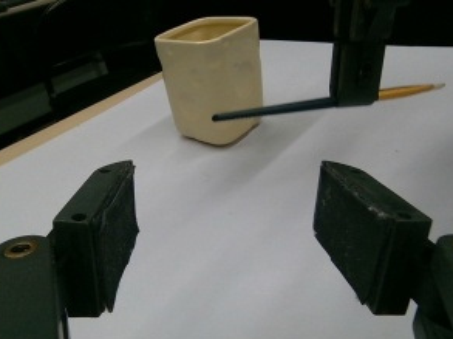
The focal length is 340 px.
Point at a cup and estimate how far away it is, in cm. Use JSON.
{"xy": [209, 50], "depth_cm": 28.9}
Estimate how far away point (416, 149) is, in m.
0.30
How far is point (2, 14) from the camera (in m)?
1.03
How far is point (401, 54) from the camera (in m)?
0.48
